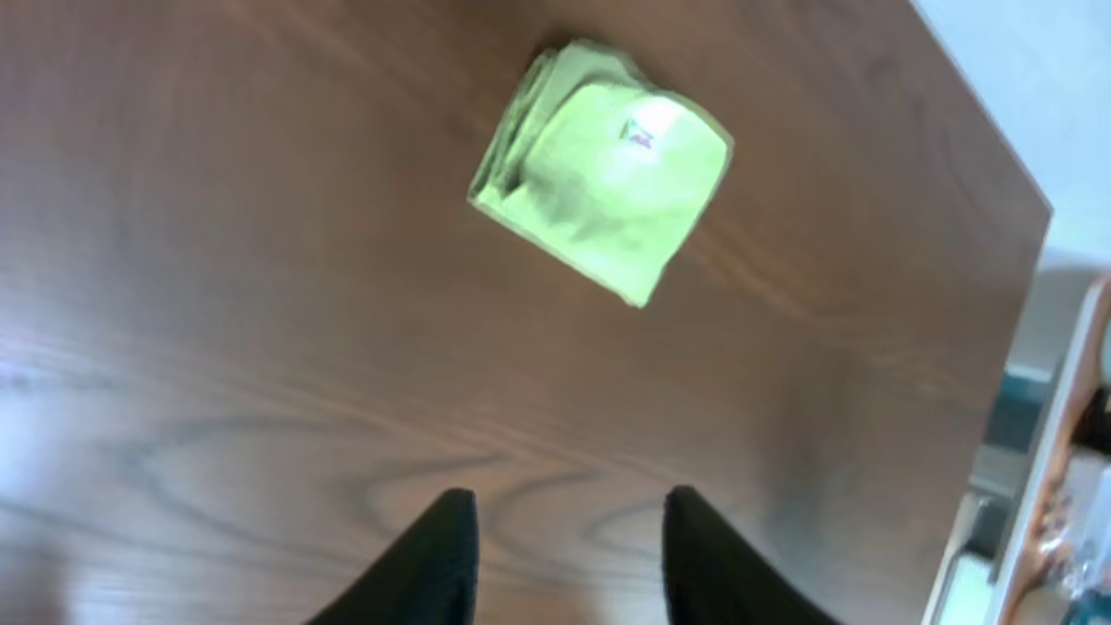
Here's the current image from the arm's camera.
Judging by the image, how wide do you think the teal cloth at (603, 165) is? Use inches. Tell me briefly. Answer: The span of the teal cloth at (603, 165) from edge to edge is 5.6in.
